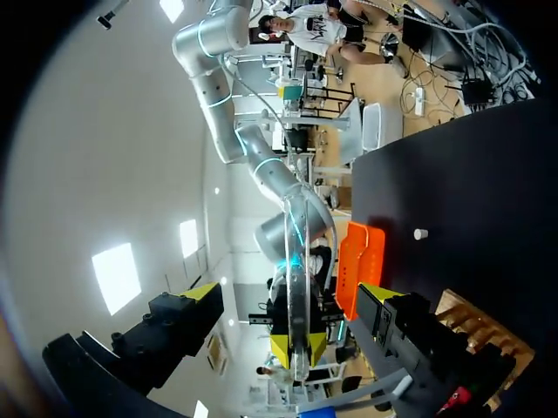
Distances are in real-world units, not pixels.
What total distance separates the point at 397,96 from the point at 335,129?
1899 mm

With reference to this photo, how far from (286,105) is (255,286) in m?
5.508

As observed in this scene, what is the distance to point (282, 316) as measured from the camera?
0.746 ft

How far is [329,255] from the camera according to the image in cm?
240.6

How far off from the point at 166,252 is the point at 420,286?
2793 mm

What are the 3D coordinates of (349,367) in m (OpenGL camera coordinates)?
(0.970, -2.387, -2.103)

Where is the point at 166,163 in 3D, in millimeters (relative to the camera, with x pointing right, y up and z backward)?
(-1789, 806, -2202)

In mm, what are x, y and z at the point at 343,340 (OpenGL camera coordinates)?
(855, -1885, -2290)

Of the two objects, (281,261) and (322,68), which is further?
(322,68)

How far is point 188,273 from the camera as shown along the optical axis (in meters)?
2.835

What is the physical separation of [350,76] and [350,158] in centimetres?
137.5

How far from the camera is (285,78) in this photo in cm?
322.9

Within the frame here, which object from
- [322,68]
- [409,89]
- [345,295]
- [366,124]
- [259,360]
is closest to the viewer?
[345,295]

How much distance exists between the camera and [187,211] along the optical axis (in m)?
2.952

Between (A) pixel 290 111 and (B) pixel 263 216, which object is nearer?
(A) pixel 290 111

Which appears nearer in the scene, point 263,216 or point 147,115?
point 147,115

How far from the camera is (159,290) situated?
1897 mm

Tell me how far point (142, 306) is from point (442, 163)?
257.4 cm

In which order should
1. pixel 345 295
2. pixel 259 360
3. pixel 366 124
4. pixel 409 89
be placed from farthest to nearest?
pixel 259 360 > pixel 366 124 > pixel 409 89 > pixel 345 295

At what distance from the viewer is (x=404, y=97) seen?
42.54 inches

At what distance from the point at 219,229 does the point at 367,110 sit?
13.874ft

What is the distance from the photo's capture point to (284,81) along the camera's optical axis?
3.204 meters

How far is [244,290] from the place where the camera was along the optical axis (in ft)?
18.336
